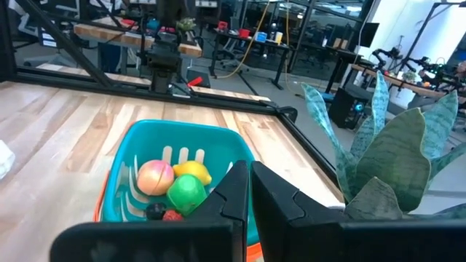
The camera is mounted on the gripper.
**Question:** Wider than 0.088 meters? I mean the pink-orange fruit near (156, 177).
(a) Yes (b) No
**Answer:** (b) No

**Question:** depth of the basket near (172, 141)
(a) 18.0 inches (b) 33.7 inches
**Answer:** (a) 18.0 inches

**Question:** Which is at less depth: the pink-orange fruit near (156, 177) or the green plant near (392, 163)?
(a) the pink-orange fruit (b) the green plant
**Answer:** (b) the green plant

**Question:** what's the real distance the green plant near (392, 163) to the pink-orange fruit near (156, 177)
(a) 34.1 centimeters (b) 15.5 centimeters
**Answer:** (a) 34.1 centimeters

